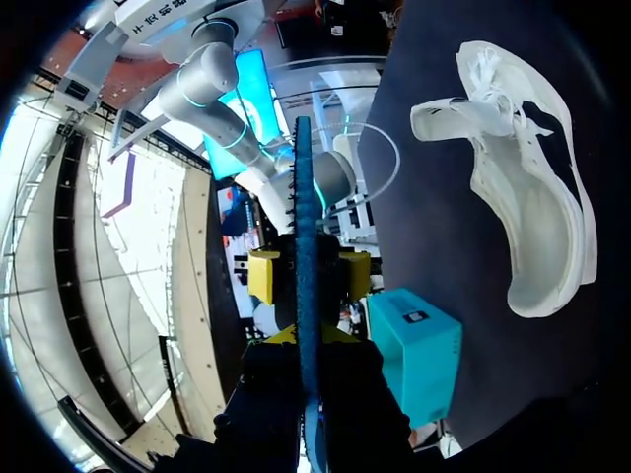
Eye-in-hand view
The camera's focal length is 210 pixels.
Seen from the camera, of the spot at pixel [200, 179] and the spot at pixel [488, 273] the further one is the spot at pixel [200, 179].
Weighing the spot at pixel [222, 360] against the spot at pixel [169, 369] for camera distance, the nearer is the spot at pixel [169, 369].
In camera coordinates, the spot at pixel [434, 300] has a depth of 1.5 feet.
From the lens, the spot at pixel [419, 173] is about 1.4 feet away.
